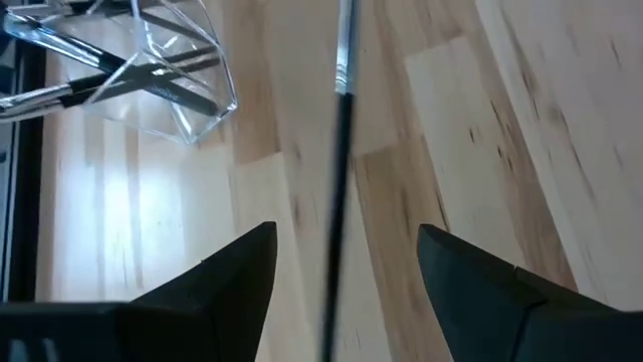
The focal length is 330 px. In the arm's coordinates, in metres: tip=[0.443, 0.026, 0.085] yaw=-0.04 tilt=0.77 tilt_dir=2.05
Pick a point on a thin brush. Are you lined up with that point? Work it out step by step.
Thin brush: at (338, 160)
Going straight down, the gripper lands at: (402, 256)
Offset right in the image ~ -0.032 m
Offset up in the image ~ 0.057 m
Image right, in the arm's axes = (cos(yaw), sin(yaw)) = (cos(-0.04), sin(-0.04)) = (0.999, -0.040)
Image up, in the arm's axes = (-sin(yaw), cos(yaw)) = (0.040, 0.999)
Move = offset right * image right + offset up * image up = -0.032 * (0.999, -0.040) + 0.057 * (0.040, 0.999) = (-0.030, 0.058) m
New position = tip + move = (0.443, 0.026) + (-0.030, 0.058) = (0.413, 0.084) m
Distance to move = sqrt((-0.030)**2 + 0.058**2) = 0.065 m
Lined up (within 0.02 m)? 0.065 >= 0.02, so no
